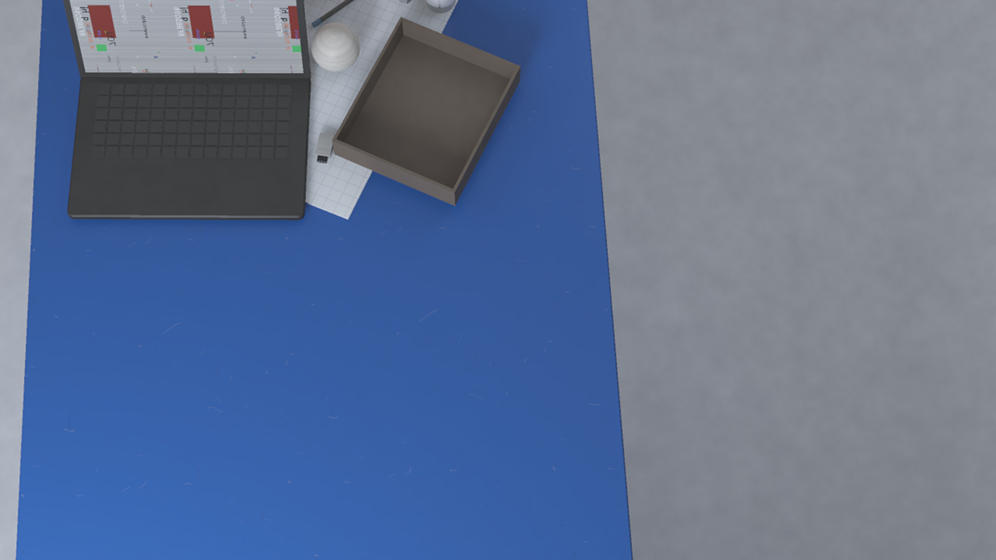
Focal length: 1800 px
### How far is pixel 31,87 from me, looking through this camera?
11.4ft.

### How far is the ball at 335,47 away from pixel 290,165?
0.6ft.

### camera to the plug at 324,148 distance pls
8.0ft.

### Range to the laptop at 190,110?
8.0ft.

